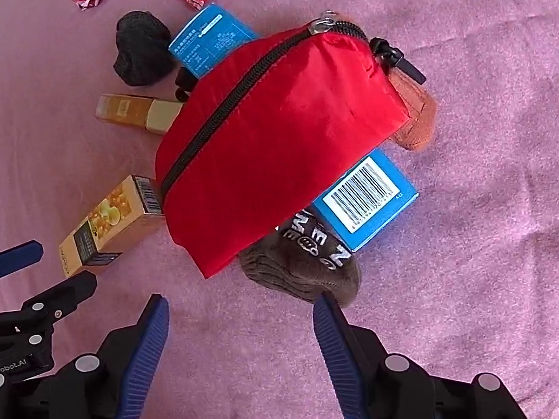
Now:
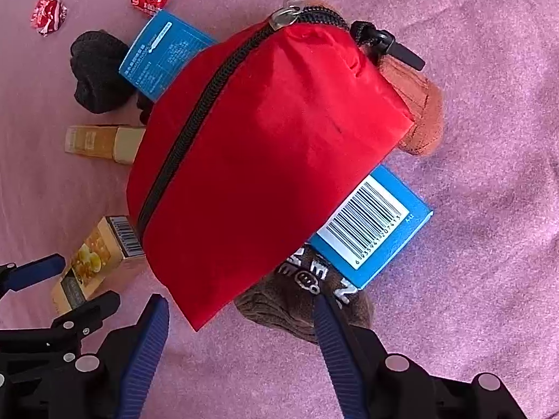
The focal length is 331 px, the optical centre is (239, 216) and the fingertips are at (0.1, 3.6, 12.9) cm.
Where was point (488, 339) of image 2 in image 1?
[459, 320]
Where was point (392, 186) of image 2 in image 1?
[387, 169]
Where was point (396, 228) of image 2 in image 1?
[387, 203]
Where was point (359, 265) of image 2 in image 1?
[354, 230]
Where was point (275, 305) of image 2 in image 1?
[276, 266]
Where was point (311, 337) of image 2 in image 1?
[306, 296]
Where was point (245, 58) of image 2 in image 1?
[286, 52]
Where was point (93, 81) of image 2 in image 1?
[135, 56]
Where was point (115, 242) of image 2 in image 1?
[137, 198]
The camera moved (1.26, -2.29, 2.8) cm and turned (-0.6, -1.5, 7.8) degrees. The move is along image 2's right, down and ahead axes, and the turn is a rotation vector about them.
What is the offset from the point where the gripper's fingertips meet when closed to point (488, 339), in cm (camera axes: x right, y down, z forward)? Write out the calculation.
In image 1: (459, 320)
Lens distortion: too large to triangulate
Depth by eye ≈ 12.6 cm
Right of the camera ≈ 12.8 cm
Down from the camera ≈ 6.3 cm
From the fingertips = (right, down, depth) − fingertips = (12.8, 6.3, 12.6) − (0.1, 3.6, 12.9) = (12.7, 2.7, -0.3) cm
Between the fingers? no
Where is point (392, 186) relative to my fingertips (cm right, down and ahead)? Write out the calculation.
In image 1: (387, 169)
Lens distortion: too large to triangulate
Depth by eye ≈ 11.9 cm
Right of the camera ≈ 6.0 cm
Down from the camera ≈ -1.2 cm
From the fingertips = (right, down, depth) − fingertips = (6.0, -1.2, 11.9) − (0.1, 3.6, 12.9) = (5.9, -4.8, -1.0) cm
Between the fingers? no
